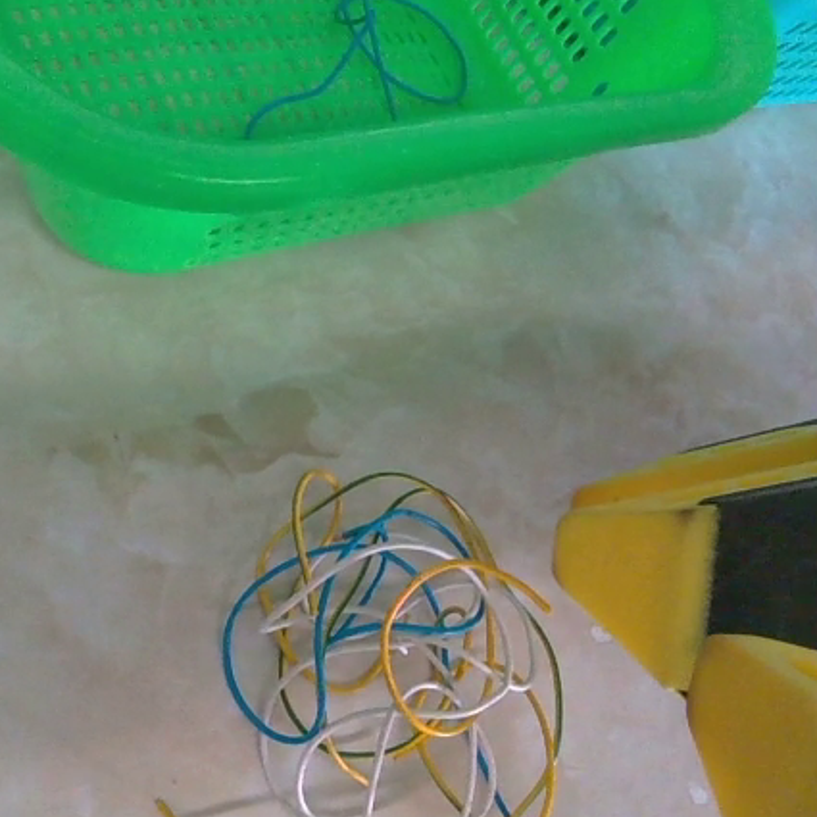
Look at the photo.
In which horizontal direction in the image must the green basket at (116,52) be moved to line up with the gripper? Return JSON.
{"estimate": "right"}
Quick question: up or down in the image to get the gripper away from the green basket at (116,52)? Return JSON.
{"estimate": "down"}
If we drive the gripper forward 4.7 inches, do the fingertips stop short of the point where they'd be even with the green basket at (116,52)? Return JSON.
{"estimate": true}
